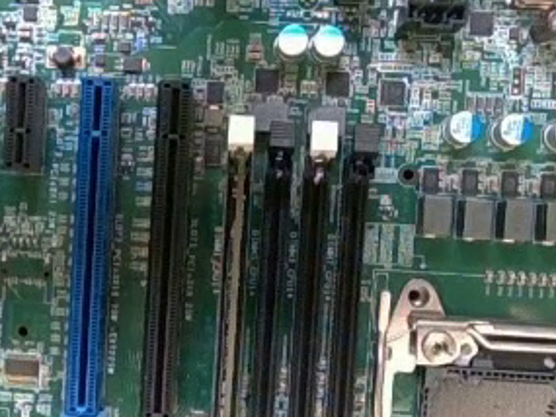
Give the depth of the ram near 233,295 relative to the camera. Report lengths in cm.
20.6 centimeters
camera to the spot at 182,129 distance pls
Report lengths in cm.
20.4 centimeters
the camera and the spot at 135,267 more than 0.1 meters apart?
Yes
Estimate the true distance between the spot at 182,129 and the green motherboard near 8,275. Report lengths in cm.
6.3 centimeters
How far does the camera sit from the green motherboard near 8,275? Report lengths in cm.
20.6 centimeters
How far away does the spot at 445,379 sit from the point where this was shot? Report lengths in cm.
21.0 centimeters
